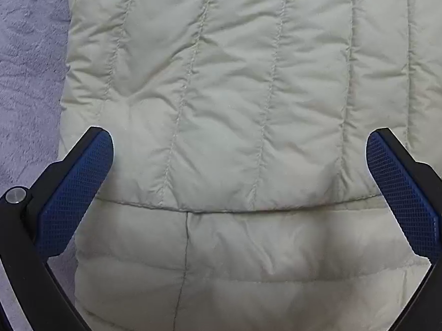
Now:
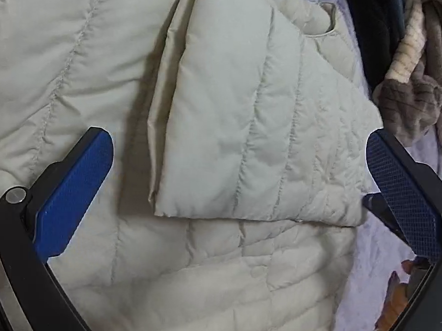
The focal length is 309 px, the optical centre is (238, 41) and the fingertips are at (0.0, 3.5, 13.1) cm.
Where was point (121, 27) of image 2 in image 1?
out of view
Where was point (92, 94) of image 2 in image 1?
[227, 29]
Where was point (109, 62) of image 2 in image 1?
[236, 1]
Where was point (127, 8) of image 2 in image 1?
out of view
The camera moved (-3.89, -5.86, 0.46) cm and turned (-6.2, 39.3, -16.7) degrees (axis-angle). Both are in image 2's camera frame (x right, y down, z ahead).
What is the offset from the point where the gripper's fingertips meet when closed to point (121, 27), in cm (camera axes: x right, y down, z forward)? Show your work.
Match in image 1: out of view, so can't triangulate
Depth by eye ~ 12.1 cm
Right of the camera ~ -4.8 cm
Down from the camera ~ -0.6 cm
Offset = (right, down, depth) - fingertips = (-4.8, -0.6, 12.1) - (0.0, 3.5, 13.1) = (-4.8, -4.1, -1.0) cm
Between the fingers? no
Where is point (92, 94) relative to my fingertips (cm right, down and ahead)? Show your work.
Match in image 1: (227, 29)
Lens distortion: significant, but it mostly cancels in the depth
Without the rotation = (227, 29) rotated by (6.2, -39.3, 16.7) degrees = (-19, -58)
Shift in y = -58 - 94 = -152 px
Pixels from centre = -58 - 41 = -99 px
Depth = (focal length * move down - pixels from centre * move ahead) / shift = (309 * (-5.86) - (-99) * 0.46) / (-152) = (-1810.74 - (-45.54)) / (-152) = -1765.2 / (-152) = 11.6 cm
Right of the camera ~ -6.0 cm
Down from the camera ~ 2.2 cm
Offset = (right, down, depth) - fingertips = (-6.0, 2.2, 11.6) - (0.0, 3.5, 13.1) = (-6.0, -1.3, -1.5) cm
Between the fingers? no
